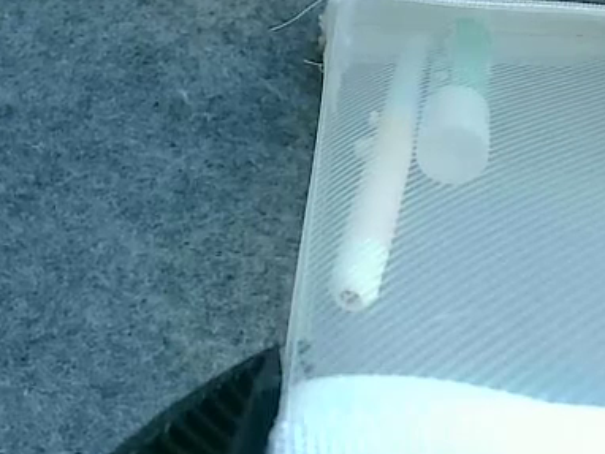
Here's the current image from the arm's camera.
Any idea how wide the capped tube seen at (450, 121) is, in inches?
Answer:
0.9 in.
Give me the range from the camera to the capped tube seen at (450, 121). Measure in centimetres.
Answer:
26.1 cm.
